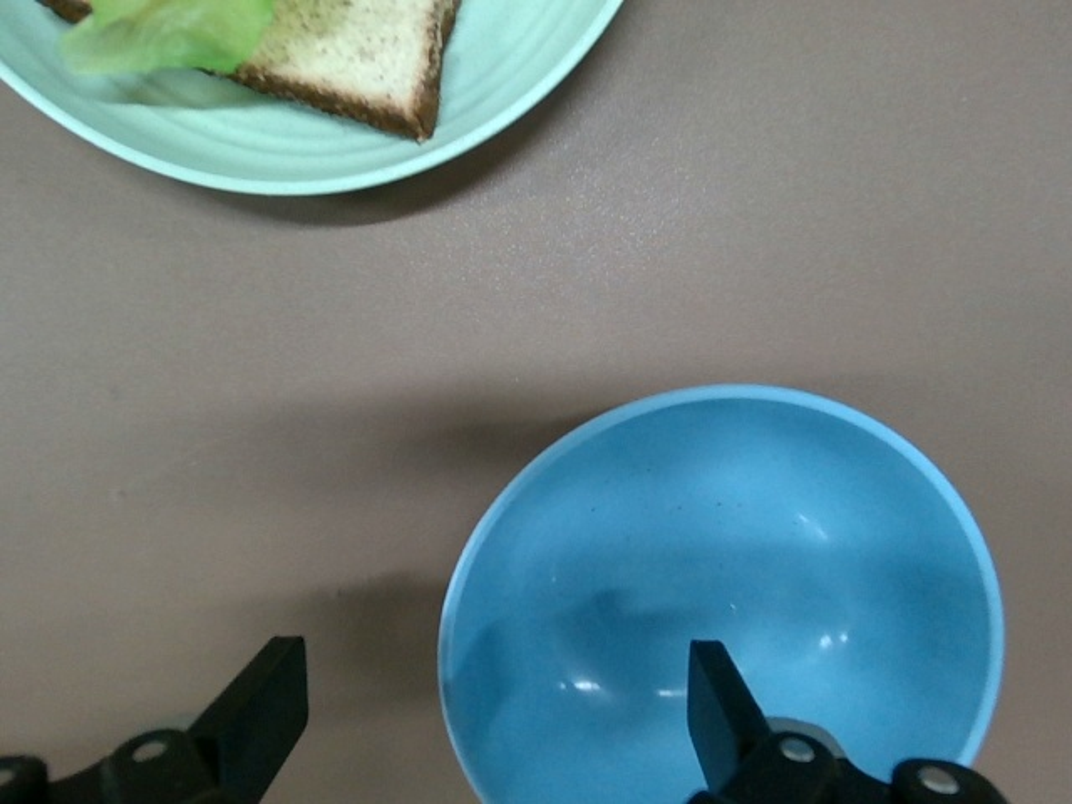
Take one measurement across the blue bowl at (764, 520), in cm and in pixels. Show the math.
True span ≈ 12.8 cm
Opposite edges: (443, 623), (990, 560)
Apparent span = √((990 - 443)² + (623 - 560)²) = 551 px
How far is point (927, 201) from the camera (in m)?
0.191
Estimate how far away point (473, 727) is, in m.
0.158
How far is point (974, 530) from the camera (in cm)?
14.7
